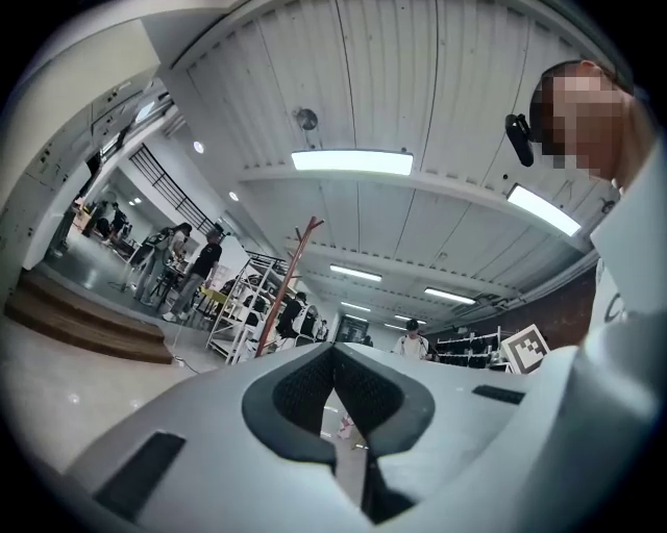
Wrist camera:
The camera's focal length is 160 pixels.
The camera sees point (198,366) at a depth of 1.49 m.
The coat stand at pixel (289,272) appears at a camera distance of 0.83 m.
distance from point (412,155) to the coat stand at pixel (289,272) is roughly 1.34 m
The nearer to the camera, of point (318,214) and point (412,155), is point (412,155).
